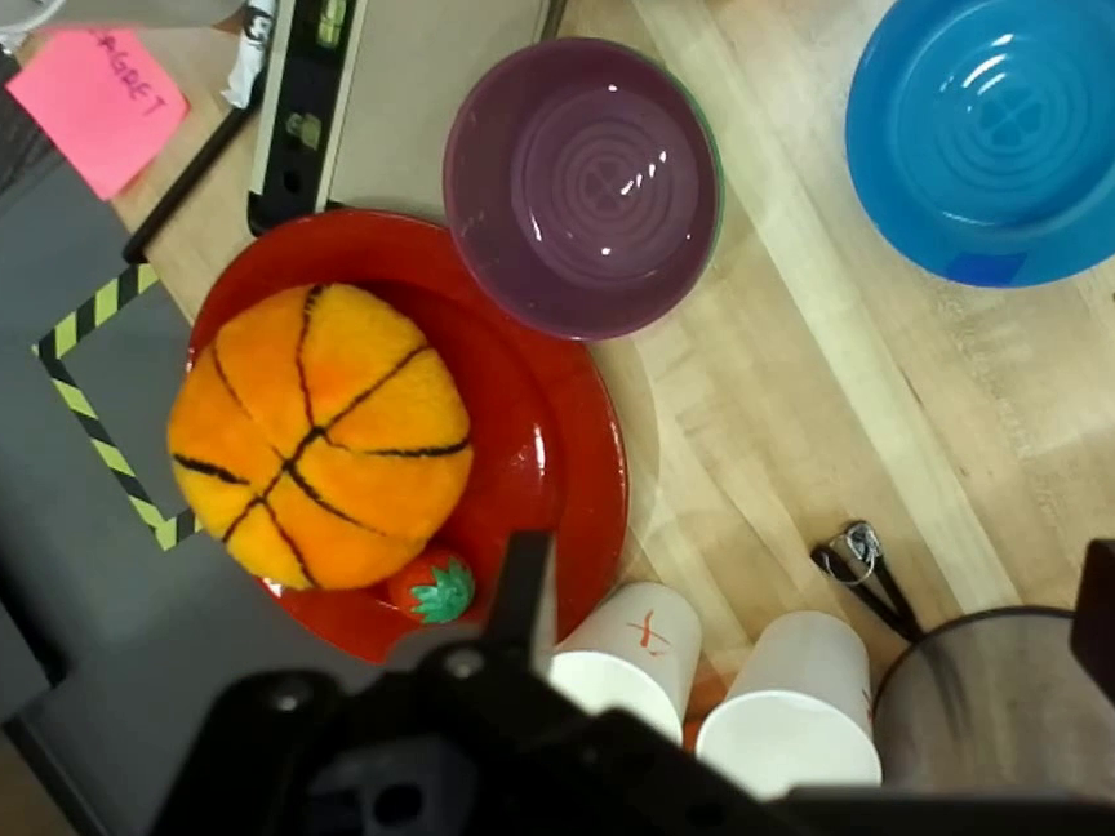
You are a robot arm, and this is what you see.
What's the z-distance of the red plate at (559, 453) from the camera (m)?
0.489 metres

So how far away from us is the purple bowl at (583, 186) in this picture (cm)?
43.0 centimetres

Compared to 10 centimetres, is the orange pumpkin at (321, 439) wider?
yes

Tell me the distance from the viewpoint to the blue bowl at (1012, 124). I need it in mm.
375 millimetres

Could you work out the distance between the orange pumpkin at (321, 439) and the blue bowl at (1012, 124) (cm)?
31.5 centimetres

